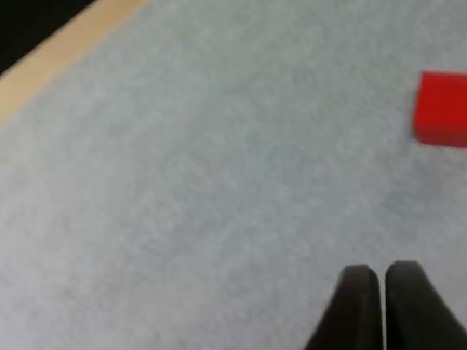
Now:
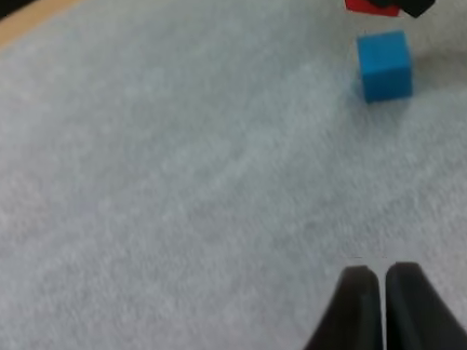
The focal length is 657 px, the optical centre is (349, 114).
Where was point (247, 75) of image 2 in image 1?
[418, 32]
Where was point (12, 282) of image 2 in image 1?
[197, 281]
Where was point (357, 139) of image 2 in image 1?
out of view
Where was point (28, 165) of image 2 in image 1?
[193, 147]
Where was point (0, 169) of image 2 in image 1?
[165, 150]
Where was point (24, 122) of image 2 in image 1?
[181, 95]
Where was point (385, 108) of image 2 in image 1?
out of view
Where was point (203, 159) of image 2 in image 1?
[382, 140]
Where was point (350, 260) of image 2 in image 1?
out of view
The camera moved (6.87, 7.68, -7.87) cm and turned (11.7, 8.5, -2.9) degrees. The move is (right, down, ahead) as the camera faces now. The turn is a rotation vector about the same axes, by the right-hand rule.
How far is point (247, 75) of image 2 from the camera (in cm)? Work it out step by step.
In image 1: (418, 32)
Lens distortion: small
With the camera's turn undone = (418, 32) rotated by (-11.7, -8.5, 2.9) degrees = (321, 168)
Disparity in y = 168 − 75 = 93 px
Pixels from centre = 168 − 114 = 54 px
Depth = (focal length × move down − pixels from centre × move ahead) / disparity = (657 × 7.68 − 54 × (-7.87)) / 93 = (5045.76 − (-424.98)) / 93 = 5470.74 / 93 = 58.8 cm
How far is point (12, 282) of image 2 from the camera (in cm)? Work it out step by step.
In image 1: (197, 281)
Lens distortion: small
With the camera's turn undone = (197, 281) rotated by (-11.7, -8.5, 2.9) degrees = (59, 435)
Disparity in y = 435 − 282 = 153 px
Pixels from centre = 435 − 114 = 321 px
Depth = (focal length × move down − pixels from centre × move ahead) / disparity = (657 × 7.68 − 321 × (-7.87)) / 153 = (5045.76 − (-2526.27)) / 153 = 7572.03 / 153 = 49.5 cm
